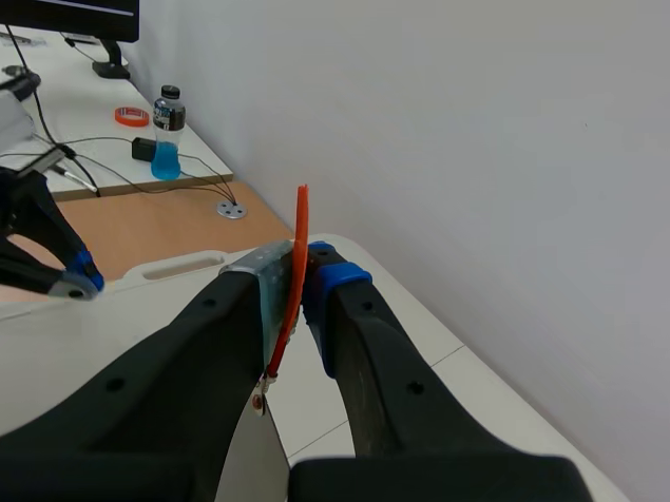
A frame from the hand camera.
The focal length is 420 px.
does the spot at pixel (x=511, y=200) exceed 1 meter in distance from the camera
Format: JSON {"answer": false}
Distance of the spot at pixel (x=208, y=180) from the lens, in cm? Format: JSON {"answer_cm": 108.2}
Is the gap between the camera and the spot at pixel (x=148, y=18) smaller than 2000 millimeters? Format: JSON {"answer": true}
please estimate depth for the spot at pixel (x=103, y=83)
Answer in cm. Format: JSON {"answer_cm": 132.5}
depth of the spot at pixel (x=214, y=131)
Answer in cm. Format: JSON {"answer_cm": 119.1}
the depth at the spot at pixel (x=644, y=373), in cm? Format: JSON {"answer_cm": 53.4}
